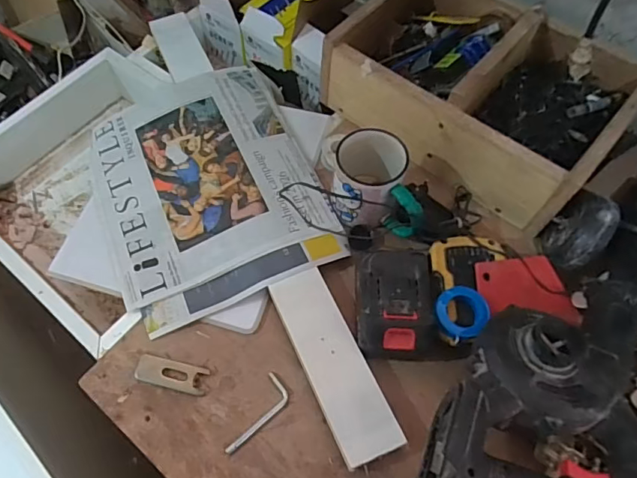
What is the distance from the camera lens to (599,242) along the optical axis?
540 millimetres

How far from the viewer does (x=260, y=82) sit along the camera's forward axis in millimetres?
711

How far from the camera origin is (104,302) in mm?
637

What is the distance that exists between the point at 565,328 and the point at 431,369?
0.483 ft

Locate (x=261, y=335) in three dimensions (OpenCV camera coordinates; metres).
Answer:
(-0.064, 0.108, 0.542)

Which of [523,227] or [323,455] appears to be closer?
[323,455]

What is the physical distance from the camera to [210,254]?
57.3cm

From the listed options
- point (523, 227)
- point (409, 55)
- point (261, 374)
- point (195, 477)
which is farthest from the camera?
point (409, 55)

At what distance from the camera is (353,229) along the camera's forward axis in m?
0.612

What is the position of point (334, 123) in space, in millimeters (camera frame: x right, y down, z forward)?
(20, -162, 693)

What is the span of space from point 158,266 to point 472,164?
39.2 centimetres

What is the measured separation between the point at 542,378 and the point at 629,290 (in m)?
0.152

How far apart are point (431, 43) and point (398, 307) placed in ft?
1.253

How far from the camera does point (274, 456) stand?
1.605 ft

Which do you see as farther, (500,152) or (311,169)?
(311,169)

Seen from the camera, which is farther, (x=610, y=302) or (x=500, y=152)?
(x=500, y=152)

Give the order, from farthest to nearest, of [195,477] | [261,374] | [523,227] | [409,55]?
[409,55]
[523,227]
[261,374]
[195,477]

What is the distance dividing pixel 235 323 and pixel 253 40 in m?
0.459

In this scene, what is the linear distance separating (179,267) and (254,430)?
204 millimetres

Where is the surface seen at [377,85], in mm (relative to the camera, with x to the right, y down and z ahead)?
(71, -187, 612)

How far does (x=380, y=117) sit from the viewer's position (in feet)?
2.130

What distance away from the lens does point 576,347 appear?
1.447ft

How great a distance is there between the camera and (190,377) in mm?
519
